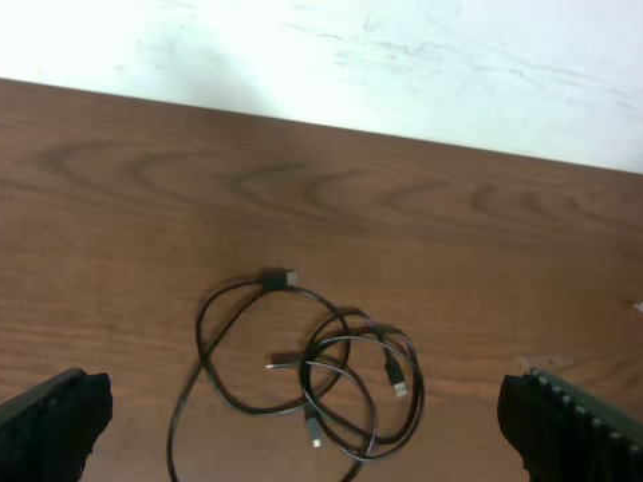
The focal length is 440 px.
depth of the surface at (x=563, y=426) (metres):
0.075
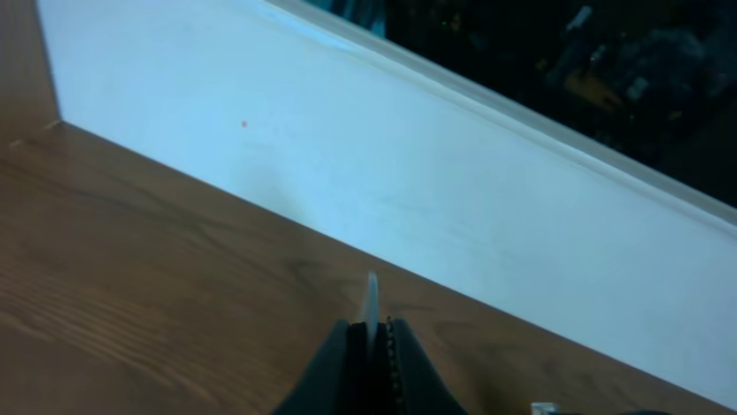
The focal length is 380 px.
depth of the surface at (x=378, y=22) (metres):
0.552
